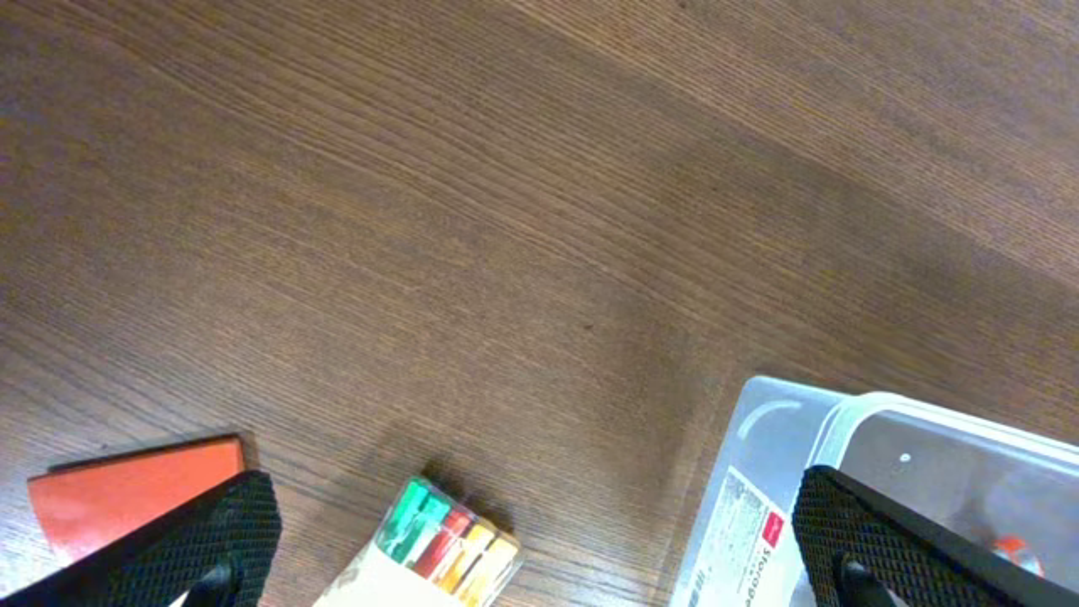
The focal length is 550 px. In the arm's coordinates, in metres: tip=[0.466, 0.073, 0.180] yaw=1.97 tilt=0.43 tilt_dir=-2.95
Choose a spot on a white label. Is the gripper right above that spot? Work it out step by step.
White label: pixel (735, 579)
Going straight down, the gripper lands at: (504, 356)
Error right in the image ≈ 0.097 m
Error up in the image ≈ -0.087 m
Image right, in the arm's axes = (cos(yaw), sin(yaw)) = (cos(1.97), sin(1.97)) = (-0.389, 0.921)
Image up, in the arm's axes = (-sin(yaw), cos(yaw)) = (-0.921, -0.389)
Move = error right × image right + error up × image up = 0.097 × (-0.389, 0.921) + (-0.087) × (-0.921, -0.389) = (0.042, 0.123) m
Goal = tip + move = (0.466, 0.073) + (0.042, 0.123) = (0.508, 0.196) m
Distance to move = √(0.042² + 0.123²) = 0.130 m
Lined up (within 0.02 m)? 0.130 ≥ 0.02, so no
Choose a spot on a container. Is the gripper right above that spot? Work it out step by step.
Container: pixel (975, 472)
Going straight down, the gripper lands at: (504, 356)
Error right in the image ≈ 0.272 m
Error up in the image ≈ -0.069 m
Image right, in the arm's axes = (cos(yaw), sin(yaw)) = (cos(1.97), sin(1.97)) = (-0.389, 0.921)
Image up, in the arm's axes = (-sin(yaw), cos(yaw)) = (-0.921, -0.389)
Move = error right × image right + error up × image up = 0.272 × (-0.389, 0.921) + (-0.069) × (-0.921, -0.389) = (-0.042, 0.277) m
Goal = tip + move = (0.466, 0.073) + (-0.042, 0.277) = (0.424, 0.350) m
Distance to move = √((-0.042)² + 0.277²) = 0.280 m
Lined up (within 0.02 m)? 0.280 ≥ 0.02, so no
